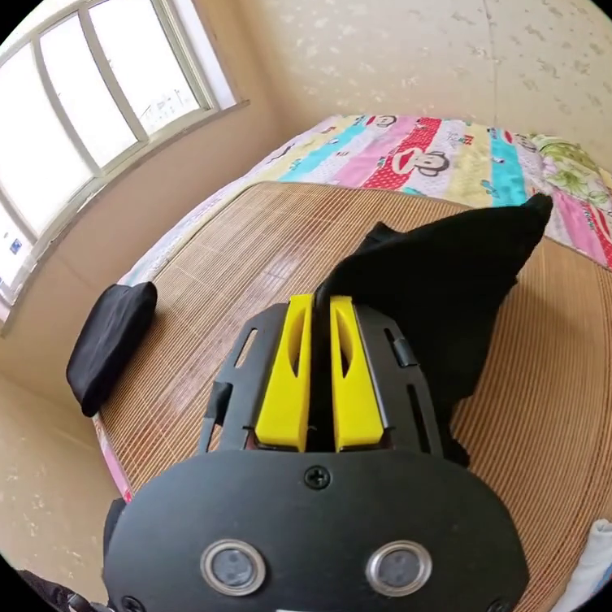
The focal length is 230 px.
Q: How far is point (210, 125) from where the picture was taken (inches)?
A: Estimated at 39.4 inches.
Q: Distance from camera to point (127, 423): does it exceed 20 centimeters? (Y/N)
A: Y
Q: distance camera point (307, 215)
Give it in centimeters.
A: Approximately 50.3 centimeters.
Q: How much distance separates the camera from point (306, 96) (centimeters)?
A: Maybe 103.4 centimeters.
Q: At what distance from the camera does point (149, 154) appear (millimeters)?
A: 851 millimeters from the camera.
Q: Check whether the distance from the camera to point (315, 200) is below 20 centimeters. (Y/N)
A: N
